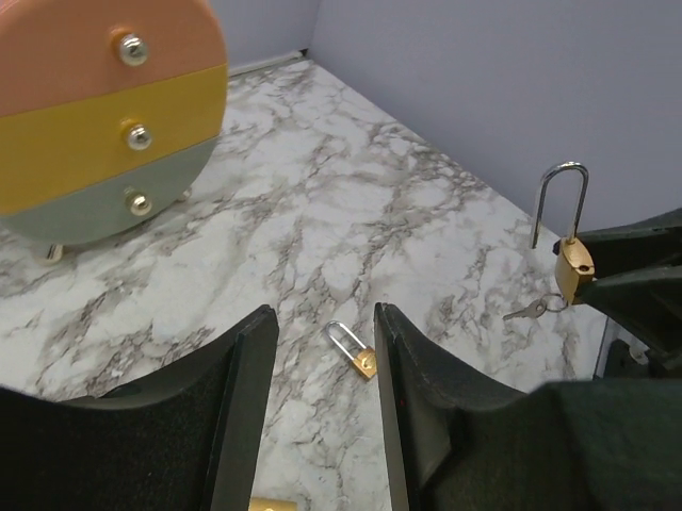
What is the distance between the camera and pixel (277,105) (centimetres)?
Roughly 69.5 centimetres.
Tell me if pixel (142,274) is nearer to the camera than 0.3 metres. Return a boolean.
False
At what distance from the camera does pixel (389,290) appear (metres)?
Roughly 0.519 metres.
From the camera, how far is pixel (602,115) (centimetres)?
Roughly 64.7 centimetres.
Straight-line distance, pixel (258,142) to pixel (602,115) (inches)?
Roughly 21.1 inches.
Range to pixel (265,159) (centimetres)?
Roughly 59.9 centimetres.
